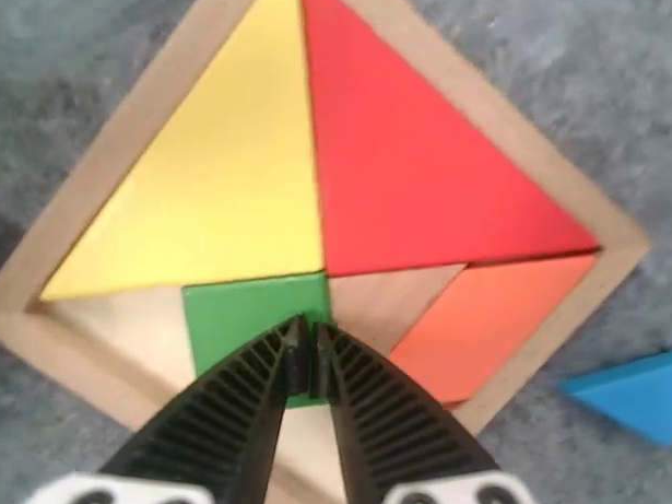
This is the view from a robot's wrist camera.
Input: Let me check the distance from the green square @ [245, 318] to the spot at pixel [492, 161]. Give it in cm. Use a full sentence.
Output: From the green square @ [245, 318] to the spot at pixel [492, 161] it is 6.9 centimetres.
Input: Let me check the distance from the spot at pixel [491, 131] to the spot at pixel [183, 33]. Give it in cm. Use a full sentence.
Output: From the spot at pixel [491, 131] to the spot at pixel [183, 33] it is 7.1 centimetres.
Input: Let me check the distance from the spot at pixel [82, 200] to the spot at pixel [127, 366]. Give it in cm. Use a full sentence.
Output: From the spot at pixel [82, 200] to the spot at pixel [127, 366] it is 4.3 centimetres.
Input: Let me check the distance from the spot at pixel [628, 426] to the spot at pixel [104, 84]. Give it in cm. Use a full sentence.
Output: From the spot at pixel [628, 426] to the spot at pixel [104, 84] it is 16.0 centimetres.
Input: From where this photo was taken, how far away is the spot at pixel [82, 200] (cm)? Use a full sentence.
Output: The z-distance from the camera to the spot at pixel [82, 200] is 11.3 centimetres.
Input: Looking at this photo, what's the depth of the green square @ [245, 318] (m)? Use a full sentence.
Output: Along the camera's viewing axis, the green square @ [245, 318] is 0.122 metres out.
